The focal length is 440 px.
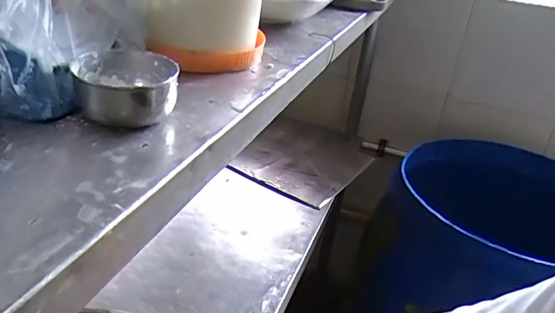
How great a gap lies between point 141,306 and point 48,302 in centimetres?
60.8

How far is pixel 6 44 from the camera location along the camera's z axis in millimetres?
277

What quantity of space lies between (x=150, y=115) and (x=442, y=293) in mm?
818

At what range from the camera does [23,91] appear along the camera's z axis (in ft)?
0.939

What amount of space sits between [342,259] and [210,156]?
134.2 centimetres

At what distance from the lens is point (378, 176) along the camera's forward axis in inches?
56.02

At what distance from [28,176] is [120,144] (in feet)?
0.192

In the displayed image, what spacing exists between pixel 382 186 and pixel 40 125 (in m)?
1.310

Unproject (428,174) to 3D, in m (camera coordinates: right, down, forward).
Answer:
(0.356, 0.042, 1.050)

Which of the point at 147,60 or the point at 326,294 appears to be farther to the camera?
the point at 326,294

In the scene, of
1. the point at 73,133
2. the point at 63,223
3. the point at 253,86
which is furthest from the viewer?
the point at 253,86

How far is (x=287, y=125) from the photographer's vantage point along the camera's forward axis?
124.9 cm

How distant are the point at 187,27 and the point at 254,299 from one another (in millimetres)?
529

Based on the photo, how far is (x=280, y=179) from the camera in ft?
3.601

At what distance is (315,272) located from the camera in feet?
5.453

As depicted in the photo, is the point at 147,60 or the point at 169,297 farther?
the point at 169,297

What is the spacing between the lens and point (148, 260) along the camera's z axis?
2.776 ft

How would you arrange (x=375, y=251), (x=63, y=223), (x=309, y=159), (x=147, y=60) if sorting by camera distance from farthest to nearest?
1. (x=375, y=251)
2. (x=309, y=159)
3. (x=147, y=60)
4. (x=63, y=223)

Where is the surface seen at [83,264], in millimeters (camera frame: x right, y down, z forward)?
(-93, 52, 214)

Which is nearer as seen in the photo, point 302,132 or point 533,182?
point 533,182

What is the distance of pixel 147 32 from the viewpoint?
39.0 centimetres

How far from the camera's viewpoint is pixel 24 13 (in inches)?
11.27

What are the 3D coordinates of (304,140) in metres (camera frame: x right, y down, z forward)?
(0.075, -0.045, 1.242)
